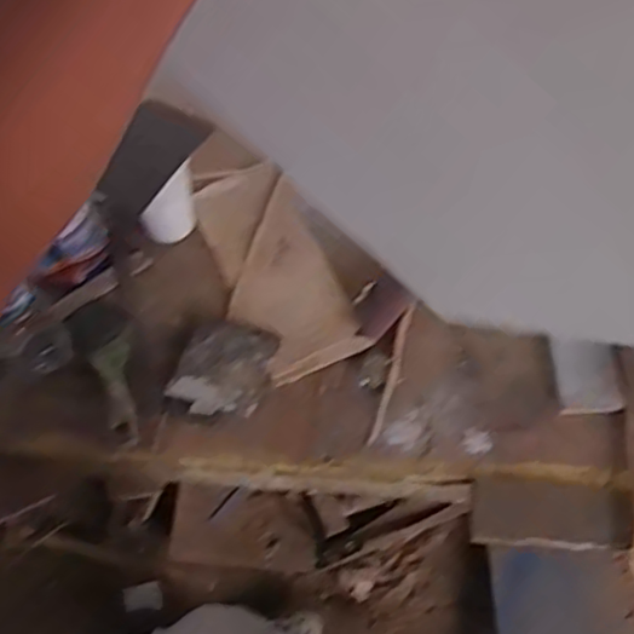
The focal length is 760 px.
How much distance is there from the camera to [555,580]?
1381 millimetres

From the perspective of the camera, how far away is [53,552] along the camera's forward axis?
1497 mm

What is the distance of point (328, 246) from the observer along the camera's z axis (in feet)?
3.03

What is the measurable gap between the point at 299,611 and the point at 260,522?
0.616 ft

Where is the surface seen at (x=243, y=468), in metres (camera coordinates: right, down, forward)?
(-0.077, 0.162, 0.810)

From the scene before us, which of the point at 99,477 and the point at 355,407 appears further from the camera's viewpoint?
the point at 99,477

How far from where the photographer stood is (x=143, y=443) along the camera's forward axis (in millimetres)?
811

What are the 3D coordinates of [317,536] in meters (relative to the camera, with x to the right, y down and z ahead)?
(0.002, 0.429, 1.468)

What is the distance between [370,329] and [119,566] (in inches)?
35.71

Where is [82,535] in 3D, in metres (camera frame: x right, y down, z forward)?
(-0.450, 0.423, 1.493)

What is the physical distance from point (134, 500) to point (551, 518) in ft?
3.13

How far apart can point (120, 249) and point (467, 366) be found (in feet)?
1.42

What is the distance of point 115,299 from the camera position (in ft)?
2.98

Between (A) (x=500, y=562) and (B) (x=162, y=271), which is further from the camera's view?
(A) (x=500, y=562)

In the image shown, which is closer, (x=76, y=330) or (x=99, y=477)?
(x=76, y=330)

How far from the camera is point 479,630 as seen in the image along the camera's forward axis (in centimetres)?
141.6

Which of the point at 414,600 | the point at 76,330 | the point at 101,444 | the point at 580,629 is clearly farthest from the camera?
the point at 414,600

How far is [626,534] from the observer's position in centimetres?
72.5

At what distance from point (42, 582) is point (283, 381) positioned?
0.93m

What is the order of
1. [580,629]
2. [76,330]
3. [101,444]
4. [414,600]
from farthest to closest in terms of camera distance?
[414,600]
[580,629]
[76,330]
[101,444]

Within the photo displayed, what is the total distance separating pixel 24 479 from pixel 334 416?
0.81 metres

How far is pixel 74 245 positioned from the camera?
86.3 centimetres

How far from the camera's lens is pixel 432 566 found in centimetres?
148.2
